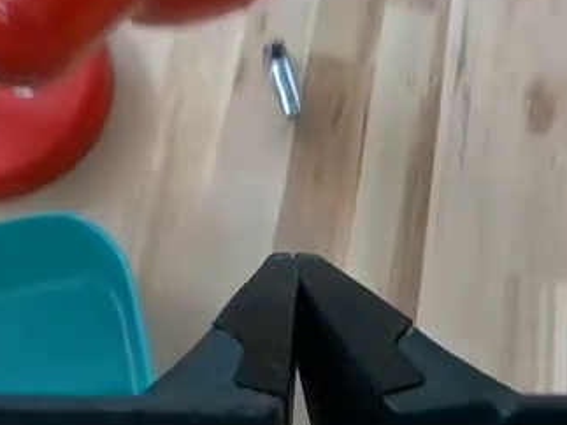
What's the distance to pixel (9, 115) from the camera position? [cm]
30.9cm, roughly.

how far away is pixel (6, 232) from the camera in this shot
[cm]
About 26.6cm from the camera.

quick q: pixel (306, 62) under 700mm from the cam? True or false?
true

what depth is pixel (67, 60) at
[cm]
Estimated at 18.6cm.

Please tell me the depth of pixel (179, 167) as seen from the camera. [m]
Pixel (179, 167) sits about 0.341m away.

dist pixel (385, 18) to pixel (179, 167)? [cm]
approx 17.2cm

